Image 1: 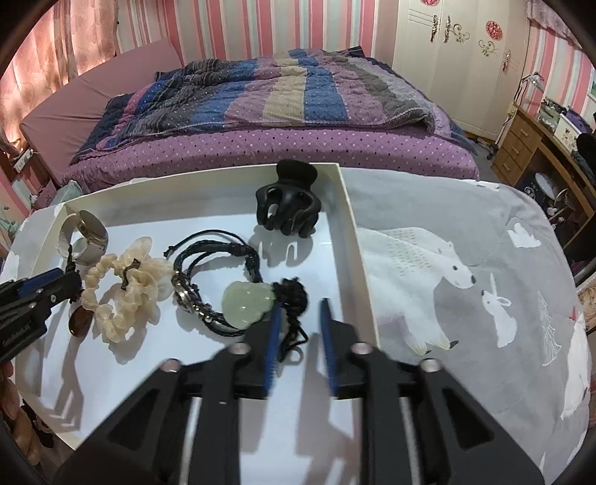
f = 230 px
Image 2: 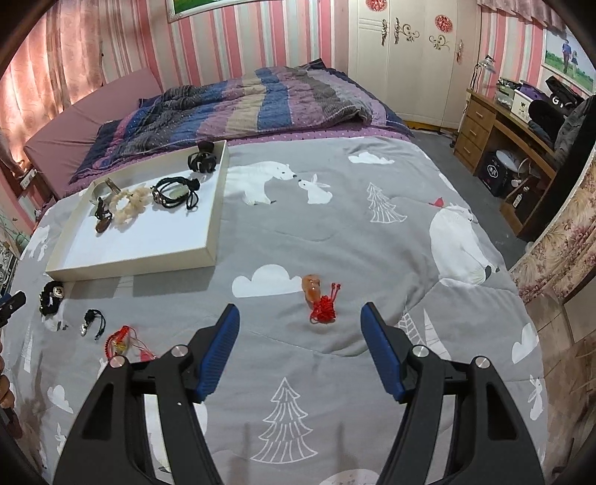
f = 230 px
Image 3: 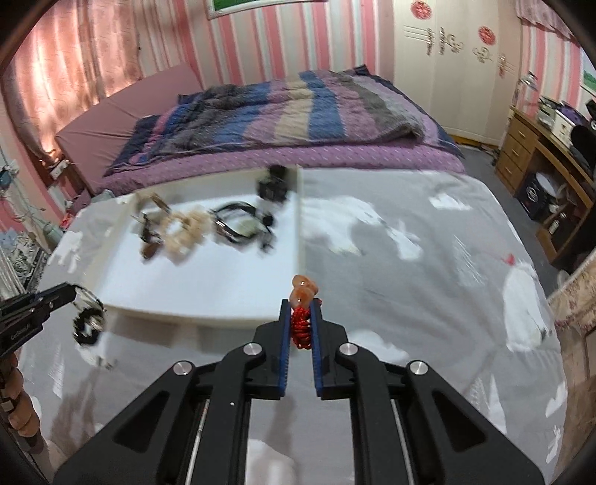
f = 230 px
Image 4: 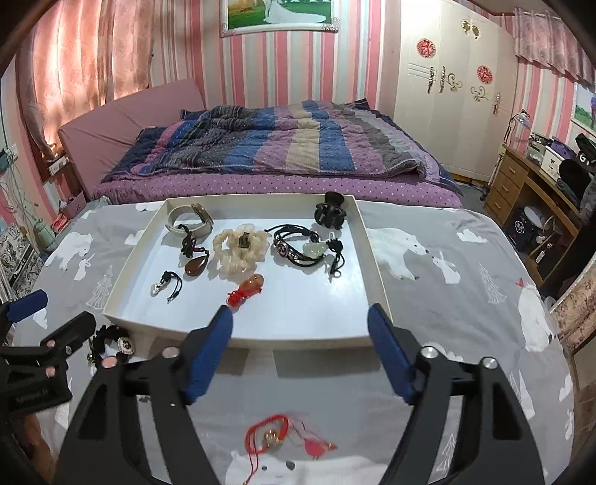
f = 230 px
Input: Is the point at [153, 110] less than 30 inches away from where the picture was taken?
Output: no
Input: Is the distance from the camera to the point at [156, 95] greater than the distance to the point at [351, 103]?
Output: no
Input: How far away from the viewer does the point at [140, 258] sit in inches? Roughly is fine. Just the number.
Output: 11
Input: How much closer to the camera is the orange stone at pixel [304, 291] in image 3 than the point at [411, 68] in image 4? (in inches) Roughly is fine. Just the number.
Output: 54
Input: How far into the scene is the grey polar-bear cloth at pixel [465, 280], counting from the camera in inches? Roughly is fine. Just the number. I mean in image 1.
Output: 6
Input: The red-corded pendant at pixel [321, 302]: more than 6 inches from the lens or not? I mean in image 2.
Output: yes
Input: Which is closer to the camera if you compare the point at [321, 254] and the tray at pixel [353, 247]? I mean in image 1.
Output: tray at pixel [353, 247]
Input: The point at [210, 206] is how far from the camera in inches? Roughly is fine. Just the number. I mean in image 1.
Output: 7
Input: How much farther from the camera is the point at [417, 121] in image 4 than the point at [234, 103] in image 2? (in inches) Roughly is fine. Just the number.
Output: 26
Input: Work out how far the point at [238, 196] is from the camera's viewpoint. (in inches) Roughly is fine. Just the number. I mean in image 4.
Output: 14
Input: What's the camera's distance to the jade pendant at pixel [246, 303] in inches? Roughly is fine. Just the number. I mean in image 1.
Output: 5
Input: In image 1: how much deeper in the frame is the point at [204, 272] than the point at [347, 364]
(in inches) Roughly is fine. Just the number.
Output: 4
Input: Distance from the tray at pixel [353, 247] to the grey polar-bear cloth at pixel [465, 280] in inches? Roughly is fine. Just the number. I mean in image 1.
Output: 4
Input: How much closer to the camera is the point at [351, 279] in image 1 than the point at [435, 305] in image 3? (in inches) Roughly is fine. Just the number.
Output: 3
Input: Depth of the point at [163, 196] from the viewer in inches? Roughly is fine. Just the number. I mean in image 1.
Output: 7
